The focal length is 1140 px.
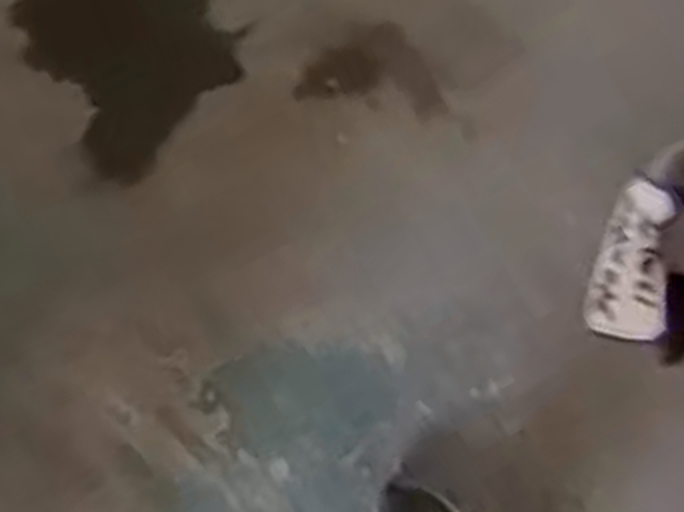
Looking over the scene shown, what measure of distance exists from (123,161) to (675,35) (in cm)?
88.6

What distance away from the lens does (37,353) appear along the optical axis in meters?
1.610

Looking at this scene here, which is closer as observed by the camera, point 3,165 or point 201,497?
point 201,497

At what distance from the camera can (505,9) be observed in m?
1.831

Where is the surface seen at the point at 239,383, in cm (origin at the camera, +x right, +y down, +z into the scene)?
(-14.0, 17.2, 155.5)

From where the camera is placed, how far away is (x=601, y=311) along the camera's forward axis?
43.4cm

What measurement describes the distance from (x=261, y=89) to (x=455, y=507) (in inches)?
26.19

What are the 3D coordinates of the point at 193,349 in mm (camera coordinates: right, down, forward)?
(-209, 130, 1605)

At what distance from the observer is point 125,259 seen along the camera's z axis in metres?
1.659

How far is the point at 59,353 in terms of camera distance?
161.1cm

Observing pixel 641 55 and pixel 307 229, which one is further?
pixel 641 55

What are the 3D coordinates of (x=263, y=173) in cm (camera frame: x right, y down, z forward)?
(-11.5, -12.1, 166.1)

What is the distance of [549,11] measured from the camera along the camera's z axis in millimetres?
1824

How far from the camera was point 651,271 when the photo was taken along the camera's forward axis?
44.6cm

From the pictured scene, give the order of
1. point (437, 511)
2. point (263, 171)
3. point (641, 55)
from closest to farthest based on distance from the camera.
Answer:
point (437, 511) → point (263, 171) → point (641, 55)

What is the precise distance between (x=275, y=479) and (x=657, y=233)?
1.119 meters

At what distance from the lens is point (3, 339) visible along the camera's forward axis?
161.3 centimetres

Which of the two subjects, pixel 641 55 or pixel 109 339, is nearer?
pixel 109 339

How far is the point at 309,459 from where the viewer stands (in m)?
1.522

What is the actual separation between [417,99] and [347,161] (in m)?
0.140

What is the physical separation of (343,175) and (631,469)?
57.5 cm

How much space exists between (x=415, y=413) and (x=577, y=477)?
23.1cm

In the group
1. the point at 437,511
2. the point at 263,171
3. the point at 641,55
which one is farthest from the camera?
the point at 641,55
